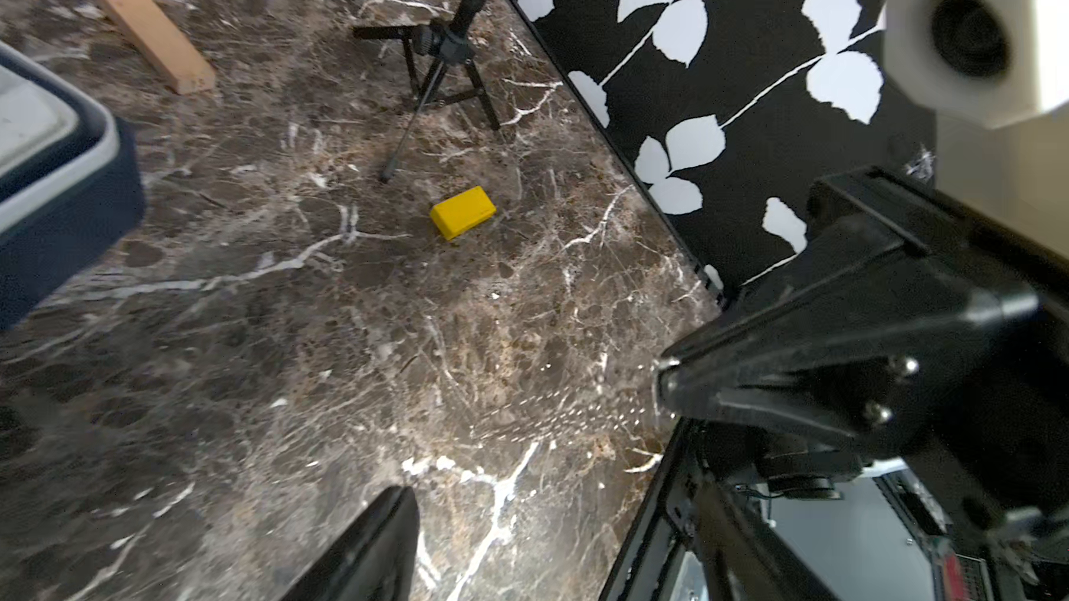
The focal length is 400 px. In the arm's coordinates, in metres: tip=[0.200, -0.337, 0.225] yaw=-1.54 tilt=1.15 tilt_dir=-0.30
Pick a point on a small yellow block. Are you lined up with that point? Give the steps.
Small yellow block: pixel (466, 210)
Spot straight below the gripper: (352, 530)
Gap right in the picture ~ 0.031 m
Gap up in the picture ~ 0.240 m
Picture right, in the arm's axes = (cos(yaw), sin(yaw)) = (cos(-1.54), sin(-1.54)) = (0.031, -1.000)
Picture up, in the arm's axes = (-sin(yaw), cos(yaw)) = (1.000, 0.031)
Move = gap right * picture right + gap up * picture up = 0.031 * (0.031, -1.000) + 0.240 * (1.000, 0.031) = (0.241, -0.024) m
Target = tip + move = (0.200, -0.337) + (0.241, -0.024) = (0.441, -0.361) m
Distance to move = sqrt(0.241**2 + (-0.024)**2) = 0.242 m
Lined up (within 0.02 m)? 0.242 >= 0.02, so no
